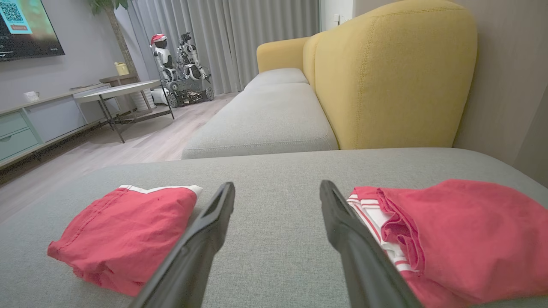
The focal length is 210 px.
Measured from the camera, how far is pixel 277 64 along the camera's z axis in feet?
9.019

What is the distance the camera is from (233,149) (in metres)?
0.713

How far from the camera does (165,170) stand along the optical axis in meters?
0.516

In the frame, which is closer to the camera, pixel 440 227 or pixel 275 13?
pixel 440 227

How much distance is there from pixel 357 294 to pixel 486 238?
0.800 feet

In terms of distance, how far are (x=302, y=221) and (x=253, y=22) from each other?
383.7 cm

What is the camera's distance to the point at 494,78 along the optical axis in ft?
1.544

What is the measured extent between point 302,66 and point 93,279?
287.3 centimetres

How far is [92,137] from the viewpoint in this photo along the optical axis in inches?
91.22

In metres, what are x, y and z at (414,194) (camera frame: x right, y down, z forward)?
(0.195, 0.033, 0.291)

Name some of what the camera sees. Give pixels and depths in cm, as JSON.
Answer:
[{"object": "table", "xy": [115, 91], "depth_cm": 189.0}]

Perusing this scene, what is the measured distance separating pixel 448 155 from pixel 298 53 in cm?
258.9

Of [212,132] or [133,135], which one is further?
[133,135]

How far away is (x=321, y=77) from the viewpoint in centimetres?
112.9

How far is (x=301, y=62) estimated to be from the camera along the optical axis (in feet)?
8.670

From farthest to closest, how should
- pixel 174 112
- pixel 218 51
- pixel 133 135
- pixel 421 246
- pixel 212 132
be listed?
pixel 218 51
pixel 174 112
pixel 133 135
pixel 212 132
pixel 421 246

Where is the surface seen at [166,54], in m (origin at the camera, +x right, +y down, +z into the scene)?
(-1.702, -1.845, 3.282)

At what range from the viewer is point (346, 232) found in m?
0.080
